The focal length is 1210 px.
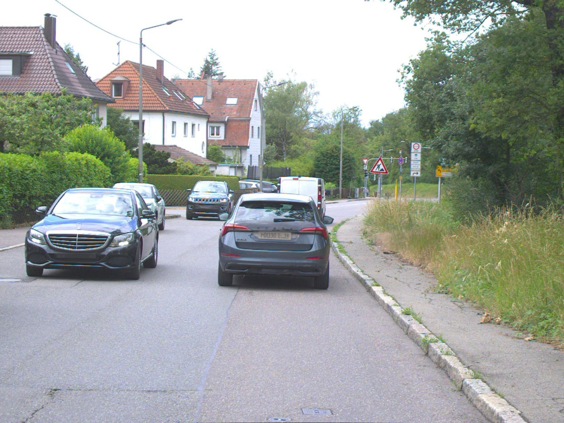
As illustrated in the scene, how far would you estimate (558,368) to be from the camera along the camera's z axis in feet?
33.8

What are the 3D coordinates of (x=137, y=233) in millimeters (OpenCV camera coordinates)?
(-2278, 351, 19028)

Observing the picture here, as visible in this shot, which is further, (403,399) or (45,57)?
(45,57)

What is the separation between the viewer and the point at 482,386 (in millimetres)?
9102

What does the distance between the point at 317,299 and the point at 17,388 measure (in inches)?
325

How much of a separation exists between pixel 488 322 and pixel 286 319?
238 centimetres

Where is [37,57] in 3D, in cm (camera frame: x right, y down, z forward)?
(-1506, -945, 7453)

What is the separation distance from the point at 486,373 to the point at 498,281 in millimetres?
6476

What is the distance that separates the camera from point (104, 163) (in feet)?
142

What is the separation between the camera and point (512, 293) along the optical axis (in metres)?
13.8

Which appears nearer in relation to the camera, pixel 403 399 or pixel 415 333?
pixel 403 399

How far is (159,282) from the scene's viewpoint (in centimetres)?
1899

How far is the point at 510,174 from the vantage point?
37.1m

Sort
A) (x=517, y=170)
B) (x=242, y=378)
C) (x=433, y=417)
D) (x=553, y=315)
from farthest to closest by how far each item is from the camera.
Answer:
(x=517, y=170), (x=553, y=315), (x=242, y=378), (x=433, y=417)

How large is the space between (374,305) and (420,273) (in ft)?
17.5

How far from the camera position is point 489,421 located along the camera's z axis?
8.28 metres

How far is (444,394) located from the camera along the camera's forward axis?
939 centimetres

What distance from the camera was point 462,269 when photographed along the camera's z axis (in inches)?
700

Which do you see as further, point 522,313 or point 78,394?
point 522,313

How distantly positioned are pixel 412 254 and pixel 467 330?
13.7 metres

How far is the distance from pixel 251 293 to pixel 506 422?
32.5ft

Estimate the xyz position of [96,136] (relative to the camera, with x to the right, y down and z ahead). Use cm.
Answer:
(-705, -282, 4594)

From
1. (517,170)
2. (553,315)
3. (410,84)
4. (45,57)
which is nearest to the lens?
(553,315)
